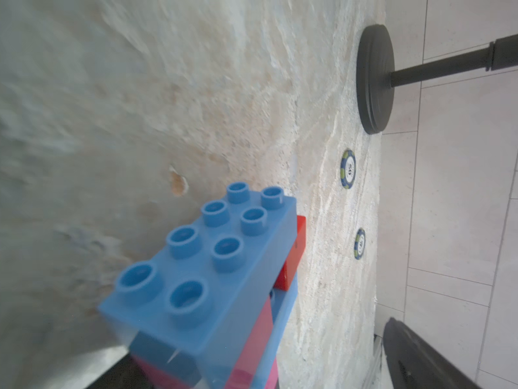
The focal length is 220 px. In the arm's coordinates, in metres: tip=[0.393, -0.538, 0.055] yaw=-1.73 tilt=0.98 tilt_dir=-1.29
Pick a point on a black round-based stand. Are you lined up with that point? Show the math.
Black round-based stand: at (375, 57)
Where the gripper would land, going straight down: (230, 301)
Gap right in the image ≈ 0.204 m
Gap up in the image ≈ 0.189 m
Image right, in the arm's axes = (cos(yaw), sin(yaw)) = (cos(-1.73), sin(-1.73)) = (-0.159, -0.987)
Image up, in the arm's axes = (-sin(yaw), cos(yaw)) = (0.987, -0.159)
Move = gap right × image right + gap up × image up = 0.204 × (-0.159, -0.987) + 0.189 × (0.987, -0.159) = (0.154, -0.231) m
New position = tip + move = (0.393, -0.538) + (0.154, -0.231) = (0.547, -0.769) m
Length of the move = √(0.154² + (-0.231)²) = 0.278 m
Lined up (within 0.02 m)? 0.278 ≥ 0.02, so no
